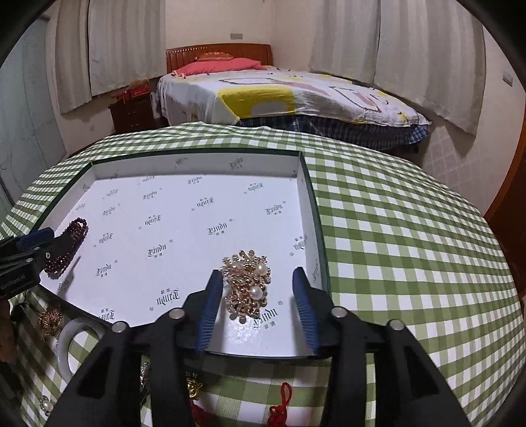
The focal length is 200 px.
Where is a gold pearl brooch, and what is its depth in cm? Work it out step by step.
Pixel: (247, 273)
Endpoints: (229, 288), (270, 282)
Apparent size = √((270 − 229)² + (288 − 282)²) = 41 px
Physical size ≈ 3.0 cm
Distance = focal length × physical size / apparent size = 200 × 3.0 / 41 = 14.6 cm
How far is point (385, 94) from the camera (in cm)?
97.6
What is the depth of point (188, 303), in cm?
8.5
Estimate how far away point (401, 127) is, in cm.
78.0
